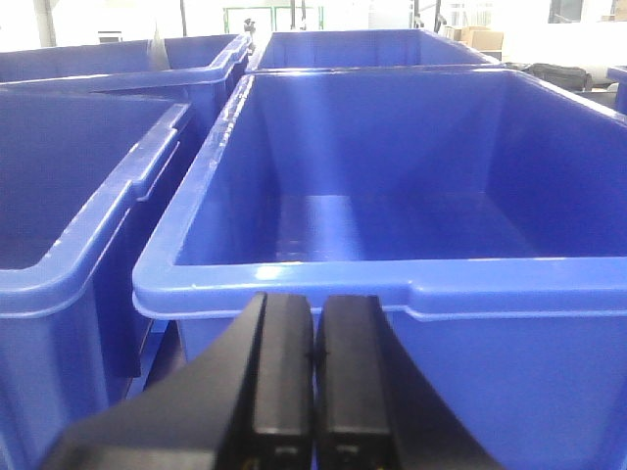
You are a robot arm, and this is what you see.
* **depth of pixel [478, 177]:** 0.665m
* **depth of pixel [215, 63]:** 0.557m
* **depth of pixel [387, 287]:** 0.203m
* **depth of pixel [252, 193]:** 0.495m
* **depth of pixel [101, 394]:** 0.282m
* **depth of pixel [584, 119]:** 0.451m
